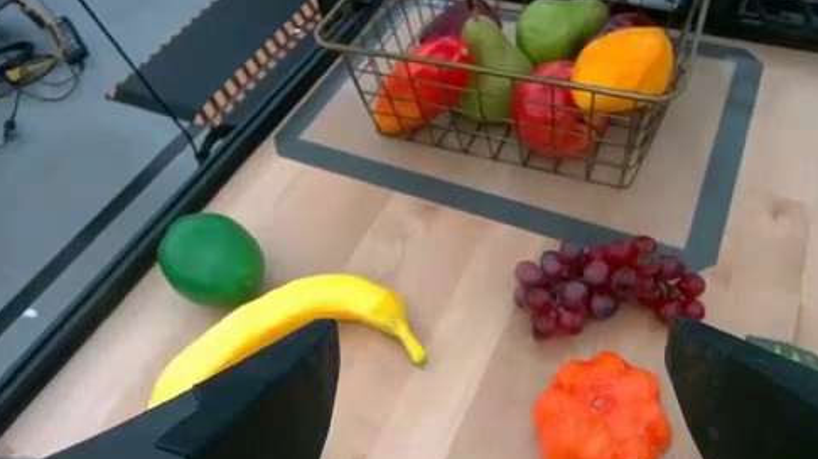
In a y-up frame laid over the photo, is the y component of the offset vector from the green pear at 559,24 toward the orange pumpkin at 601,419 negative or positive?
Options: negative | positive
negative
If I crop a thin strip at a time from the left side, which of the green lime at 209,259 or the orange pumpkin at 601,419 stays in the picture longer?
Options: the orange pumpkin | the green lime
the orange pumpkin
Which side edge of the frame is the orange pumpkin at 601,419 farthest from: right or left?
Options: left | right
left
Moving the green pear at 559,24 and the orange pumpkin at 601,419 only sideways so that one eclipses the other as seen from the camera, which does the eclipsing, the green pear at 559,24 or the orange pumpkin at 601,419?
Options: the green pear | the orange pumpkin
the orange pumpkin
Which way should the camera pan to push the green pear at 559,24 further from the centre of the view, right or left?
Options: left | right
left
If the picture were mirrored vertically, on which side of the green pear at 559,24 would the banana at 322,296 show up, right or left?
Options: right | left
left
